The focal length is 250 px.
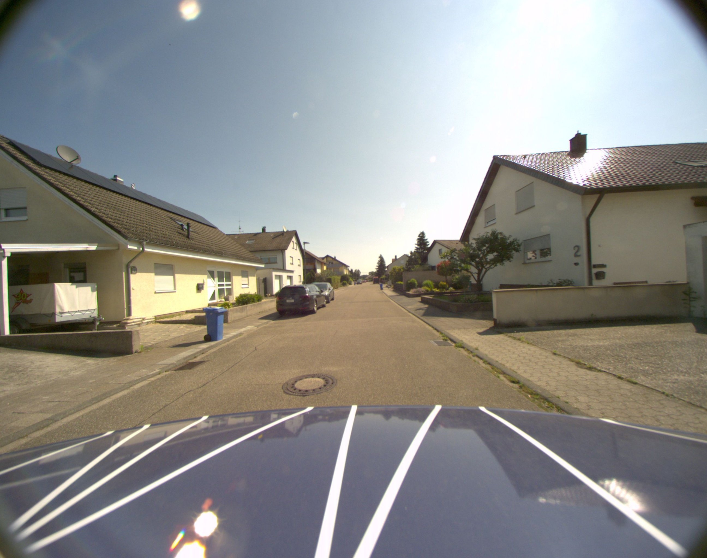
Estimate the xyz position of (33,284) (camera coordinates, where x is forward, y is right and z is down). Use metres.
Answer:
(9.18, -11.89, 0.11)

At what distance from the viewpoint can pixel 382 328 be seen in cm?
840

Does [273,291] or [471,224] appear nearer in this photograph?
[471,224]

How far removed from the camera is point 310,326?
933cm

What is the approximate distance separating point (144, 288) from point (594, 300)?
15433mm

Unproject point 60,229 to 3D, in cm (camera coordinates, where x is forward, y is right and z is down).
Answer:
(918, -1089, -194)

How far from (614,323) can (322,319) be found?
940cm

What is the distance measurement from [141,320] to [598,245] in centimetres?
1781

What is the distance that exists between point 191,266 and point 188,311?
2.35 m

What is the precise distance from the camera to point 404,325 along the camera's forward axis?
344 inches

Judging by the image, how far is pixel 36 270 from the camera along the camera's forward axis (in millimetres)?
9256

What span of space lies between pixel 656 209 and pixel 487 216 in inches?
320

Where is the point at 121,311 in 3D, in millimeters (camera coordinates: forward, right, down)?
(9185, -8620, 1102)

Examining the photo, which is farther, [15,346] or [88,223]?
[88,223]

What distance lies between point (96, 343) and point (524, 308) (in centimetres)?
1081

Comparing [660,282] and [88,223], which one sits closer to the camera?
[88,223]

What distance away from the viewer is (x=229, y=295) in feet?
55.8

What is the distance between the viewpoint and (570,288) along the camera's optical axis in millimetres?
9774

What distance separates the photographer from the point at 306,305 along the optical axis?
1131 centimetres

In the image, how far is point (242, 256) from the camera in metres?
18.1

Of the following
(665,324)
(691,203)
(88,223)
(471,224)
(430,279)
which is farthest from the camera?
(430,279)

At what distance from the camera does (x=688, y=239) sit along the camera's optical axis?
6.54 meters

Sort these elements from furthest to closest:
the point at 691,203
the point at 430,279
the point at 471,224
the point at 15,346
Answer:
the point at 430,279, the point at 471,224, the point at 691,203, the point at 15,346
